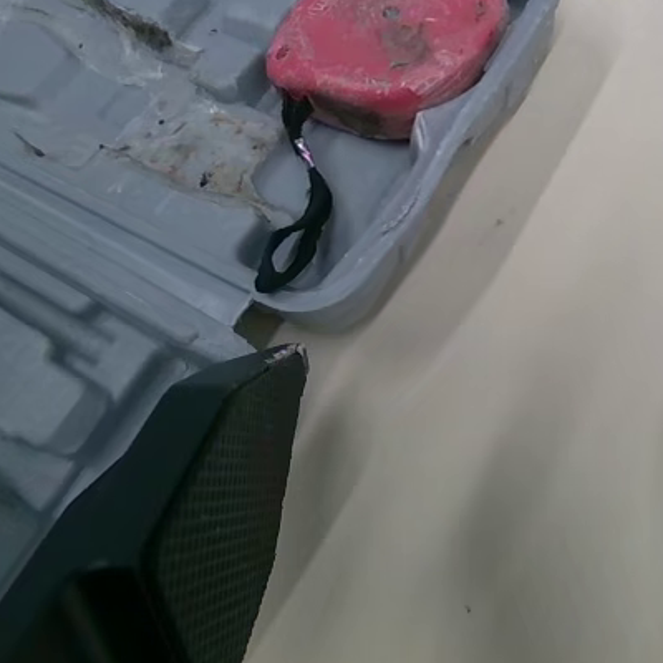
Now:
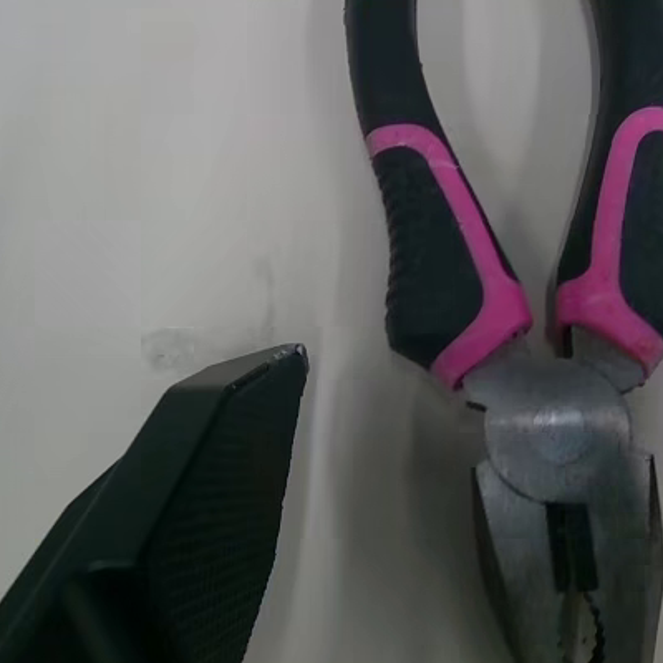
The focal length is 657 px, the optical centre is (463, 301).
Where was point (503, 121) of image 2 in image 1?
out of view
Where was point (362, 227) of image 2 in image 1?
out of view
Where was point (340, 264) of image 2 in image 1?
out of view
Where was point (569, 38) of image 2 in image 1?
out of view
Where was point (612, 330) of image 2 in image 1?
out of view
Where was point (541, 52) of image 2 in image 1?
out of view
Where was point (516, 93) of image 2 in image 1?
out of view
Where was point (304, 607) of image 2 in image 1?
out of view
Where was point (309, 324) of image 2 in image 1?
out of view
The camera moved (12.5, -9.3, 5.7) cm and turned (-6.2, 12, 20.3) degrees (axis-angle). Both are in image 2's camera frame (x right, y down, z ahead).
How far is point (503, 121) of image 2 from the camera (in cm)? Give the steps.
Match in image 1: out of view, so can't triangulate
Depth ≈ 12.1 cm
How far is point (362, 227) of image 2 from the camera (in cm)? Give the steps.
Match in image 1: out of view, so can't triangulate
Depth ≈ 11.7 cm
